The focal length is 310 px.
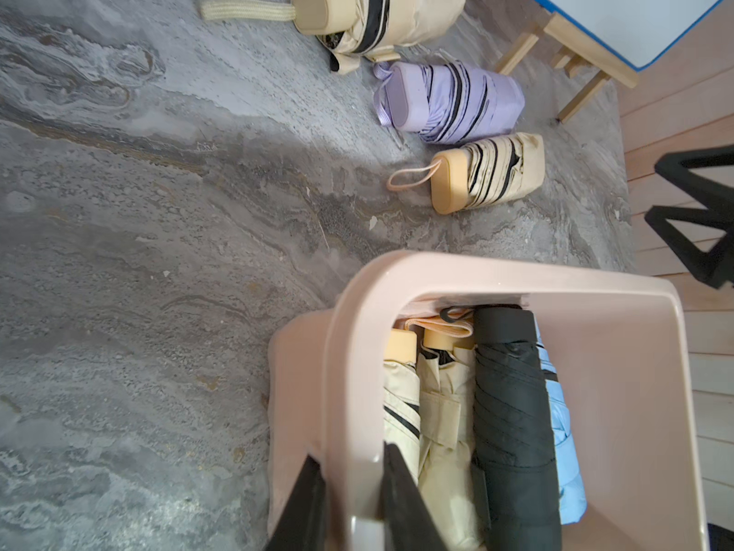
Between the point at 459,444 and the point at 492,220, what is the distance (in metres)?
0.245

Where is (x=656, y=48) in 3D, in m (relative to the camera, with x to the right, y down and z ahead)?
(0.347, -0.254, 0.392)

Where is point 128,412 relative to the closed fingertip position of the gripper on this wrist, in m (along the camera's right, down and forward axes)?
(-0.124, 0.017, 0.065)

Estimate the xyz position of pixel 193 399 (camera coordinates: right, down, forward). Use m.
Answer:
(-0.103, 0.069, 0.177)

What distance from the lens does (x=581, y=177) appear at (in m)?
0.502

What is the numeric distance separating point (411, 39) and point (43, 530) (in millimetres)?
383

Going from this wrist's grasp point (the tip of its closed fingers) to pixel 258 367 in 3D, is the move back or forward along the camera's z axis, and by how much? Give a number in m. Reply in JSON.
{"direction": "forward", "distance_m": 0.106}

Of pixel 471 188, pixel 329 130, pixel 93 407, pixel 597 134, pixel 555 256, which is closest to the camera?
pixel 93 407

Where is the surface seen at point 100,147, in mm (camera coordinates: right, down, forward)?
(-147, -66, 165)

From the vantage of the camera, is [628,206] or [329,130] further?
[628,206]

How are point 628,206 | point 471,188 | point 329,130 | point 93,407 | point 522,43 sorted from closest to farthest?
point 93,407, point 329,130, point 471,188, point 522,43, point 628,206

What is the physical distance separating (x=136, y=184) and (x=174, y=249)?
0.039 meters

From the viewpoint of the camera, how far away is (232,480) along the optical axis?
0.184 metres

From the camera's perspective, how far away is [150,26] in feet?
0.605

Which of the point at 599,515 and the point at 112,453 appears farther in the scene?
the point at 599,515

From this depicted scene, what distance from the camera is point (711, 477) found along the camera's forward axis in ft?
1.838

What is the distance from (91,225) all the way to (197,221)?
5.1cm

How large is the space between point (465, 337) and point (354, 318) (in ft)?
0.484

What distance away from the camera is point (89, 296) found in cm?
15.5

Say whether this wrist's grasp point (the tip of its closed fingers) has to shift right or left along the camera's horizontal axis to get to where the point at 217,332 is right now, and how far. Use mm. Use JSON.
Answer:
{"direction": "left", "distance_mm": 89}

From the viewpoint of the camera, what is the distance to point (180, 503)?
168mm

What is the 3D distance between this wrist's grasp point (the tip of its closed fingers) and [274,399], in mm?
115

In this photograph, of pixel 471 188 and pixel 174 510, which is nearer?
pixel 174 510

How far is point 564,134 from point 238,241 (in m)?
0.506

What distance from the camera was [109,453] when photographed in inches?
6.03

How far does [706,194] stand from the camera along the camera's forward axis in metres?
0.249

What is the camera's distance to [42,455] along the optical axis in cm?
13.9
